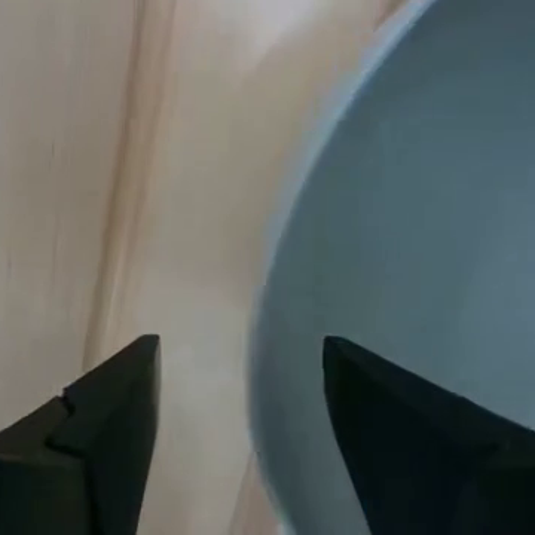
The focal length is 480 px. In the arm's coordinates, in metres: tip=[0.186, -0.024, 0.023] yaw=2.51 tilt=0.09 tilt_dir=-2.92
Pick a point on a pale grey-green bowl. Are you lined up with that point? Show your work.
Pale grey-green bowl: at (492, 223)
Going straight down, the gripper lands at: (221, 290)
Offset right in the image ≈ 0.084 m
Offset up in the image ≈ 0.022 m
Image right, in the arm's axes = (cos(yaw), sin(yaw)) = (cos(2.51), sin(2.51)) = (-0.807, 0.590)
Image up, in the arm's axes = (-sin(yaw), cos(yaw)) = (-0.590, -0.807)
Move = offset right × image right + offset up × image up = 0.084 × (-0.807, 0.590) + 0.022 × (-0.590, -0.807) = (-0.081, 0.032) m
Goal = tip + move = (0.186, -0.024) + (-0.081, 0.032) = (0.105, 0.008) m
Length of the move = √((-0.081)² + 0.032²) = 0.087 m
Lined up (within 0.02 m)? 0.087 ≥ 0.02, so no
